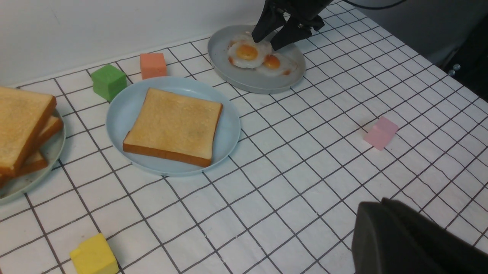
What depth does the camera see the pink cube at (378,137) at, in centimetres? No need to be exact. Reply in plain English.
The z-distance from the camera to the pink cube at (378,137) is 56 centimetres.
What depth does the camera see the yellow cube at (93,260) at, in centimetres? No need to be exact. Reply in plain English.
The z-distance from the camera to the yellow cube at (93,260) is 34 centimetres.
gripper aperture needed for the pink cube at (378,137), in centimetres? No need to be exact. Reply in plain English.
The estimated width of the pink cube at (378,137) is 3 centimetres.
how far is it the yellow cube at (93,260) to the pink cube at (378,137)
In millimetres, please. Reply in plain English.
In the real scene, the yellow cube at (93,260) and the pink cube at (378,137) are separated by 442 millimetres, point to point.
